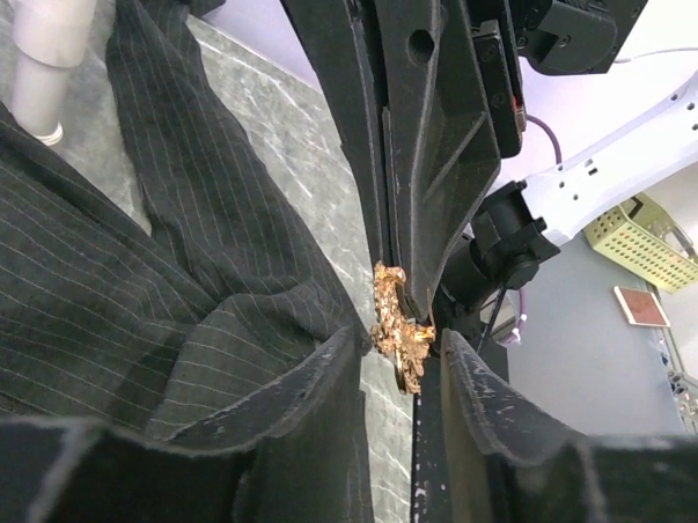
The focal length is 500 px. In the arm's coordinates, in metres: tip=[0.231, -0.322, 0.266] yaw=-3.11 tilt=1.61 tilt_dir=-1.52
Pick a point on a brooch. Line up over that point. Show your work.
Brooch: pixel (397, 322)
Spot straight below the gripper: (399, 339)
Gap right in the image ≈ -0.007 m
Gap up in the image ≈ -0.003 m
Image right, in the arm's axes = (cos(yaw), sin(yaw)) = (cos(-3.11), sin(-3.11)) = (-1.000, -0.032)
Image up, in the arm's axes = (-sin(yaw), cos(yaw)) = (0.032, -1.000)
Move = gap right × image right + gap up × image up = -0.007 × (-1.000, -0.032) + (-0.003) × (0.032, -1.000) = (0.007, 0.003) m
Goal = tip + move = (0.231, -0.322) + (0.007, 0.003) = (0.238, -0.319) m
Length of the move = √(0.007² + 0.003²) = 0.008 m
Lined up already (within 0.02 m)? 0.008 < 0.02, so yes
